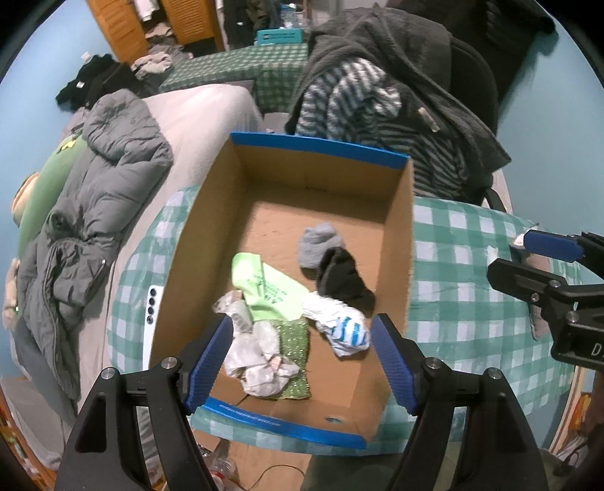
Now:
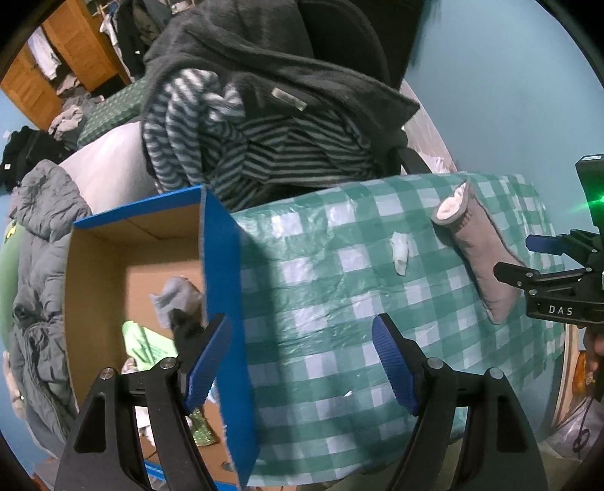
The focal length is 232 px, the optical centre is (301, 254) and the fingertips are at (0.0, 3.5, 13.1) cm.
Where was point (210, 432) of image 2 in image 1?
[307, 385]
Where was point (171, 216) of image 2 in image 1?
[351, 169]
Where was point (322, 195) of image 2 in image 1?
[446, 202]
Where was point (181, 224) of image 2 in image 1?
[348, 181]
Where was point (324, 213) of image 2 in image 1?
[447, 215]
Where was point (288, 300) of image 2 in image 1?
[417, 272]
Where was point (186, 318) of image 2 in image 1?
[347, 258]
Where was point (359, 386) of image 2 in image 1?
[450, 357]
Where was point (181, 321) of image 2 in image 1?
[340, 260]
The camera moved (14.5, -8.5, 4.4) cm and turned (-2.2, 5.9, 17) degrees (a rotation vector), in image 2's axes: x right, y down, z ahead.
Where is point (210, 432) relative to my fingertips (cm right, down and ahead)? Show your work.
Match in image 1: (307, 385)
Lens distortion: too large to triangulate
Estimated depth ≈ 22.0 cm
Right of the camera ≈ -11.9 cm
Down from the camera ≈ 23.3 cm
Offset = (right, down, depth) - fingertips = (-11.9, 23.3, 22.0) - (0.0, 3.5, 13.1) = (-11.9, 19.8, 8.9) cm
If I closed now, would that point be between the fingertips? no
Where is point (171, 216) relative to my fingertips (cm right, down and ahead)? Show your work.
Match in image 1: (351, 169)
Lens distortion: too large to triangulate
Estimated depth ≈ 22.7 cm
Right of the camera ≈ -14.4 cm
Down from the camera ≈ -4.2 cm
Offset = (right, down, depth) - fingertips = (-14.4, -4.2, 22.7) - (0.0, 3.5, 13.1) = (-14.4, -7.7, 9.6) cm
If I closed now, would that point be between the fingertips? no
